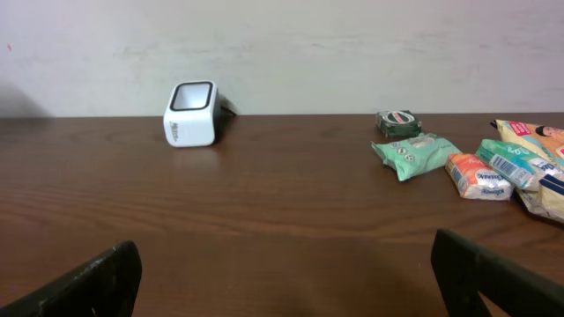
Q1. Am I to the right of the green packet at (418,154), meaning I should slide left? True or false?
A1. False.

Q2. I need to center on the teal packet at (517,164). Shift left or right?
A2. right

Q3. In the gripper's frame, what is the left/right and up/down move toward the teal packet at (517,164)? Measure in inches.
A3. right by 10.8, then down by 2.9

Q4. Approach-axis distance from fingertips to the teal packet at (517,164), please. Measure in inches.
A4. 8.9

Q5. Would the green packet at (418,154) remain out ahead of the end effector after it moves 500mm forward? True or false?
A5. False.

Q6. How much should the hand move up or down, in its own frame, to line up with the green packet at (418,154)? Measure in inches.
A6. down by 3.5

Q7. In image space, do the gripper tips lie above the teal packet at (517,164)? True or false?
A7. False.

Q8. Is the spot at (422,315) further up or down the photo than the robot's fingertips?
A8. Down.

